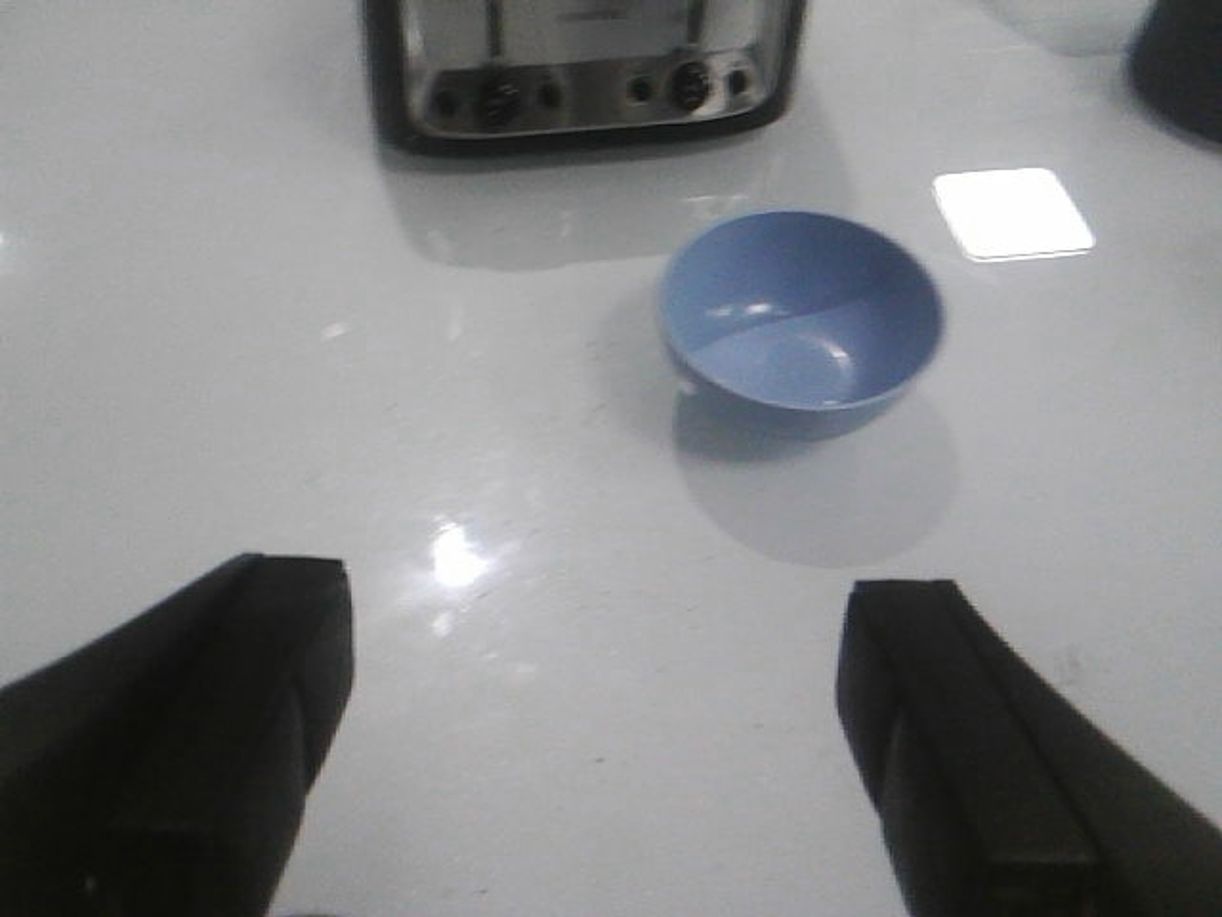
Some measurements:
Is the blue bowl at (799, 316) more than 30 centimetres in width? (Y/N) N
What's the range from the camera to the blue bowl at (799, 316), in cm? Close to 50.0 centimetres.
